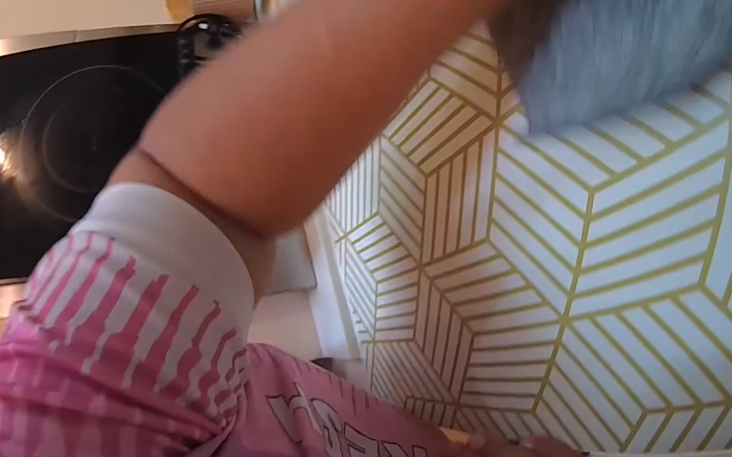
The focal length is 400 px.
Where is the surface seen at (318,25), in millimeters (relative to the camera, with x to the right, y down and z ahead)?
(-18, -77, 136)

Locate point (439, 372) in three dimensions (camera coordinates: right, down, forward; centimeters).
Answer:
(5.7, 11.4, 29.1)

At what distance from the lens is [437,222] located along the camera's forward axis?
268mm

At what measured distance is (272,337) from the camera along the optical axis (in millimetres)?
477

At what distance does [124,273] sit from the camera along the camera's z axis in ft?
0.429

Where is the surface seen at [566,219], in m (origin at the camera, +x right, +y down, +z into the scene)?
(0.097, -0.002, 0.174)

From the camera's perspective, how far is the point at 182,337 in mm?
133

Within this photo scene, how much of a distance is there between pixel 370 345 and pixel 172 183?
28.1cm

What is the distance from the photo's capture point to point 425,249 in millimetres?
285

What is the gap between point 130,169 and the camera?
0.582 feet

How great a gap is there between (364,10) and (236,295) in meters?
0.135

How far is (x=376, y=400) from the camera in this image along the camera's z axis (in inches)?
12.03

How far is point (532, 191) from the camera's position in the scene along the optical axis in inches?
7.49

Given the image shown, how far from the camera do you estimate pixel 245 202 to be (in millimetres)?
167
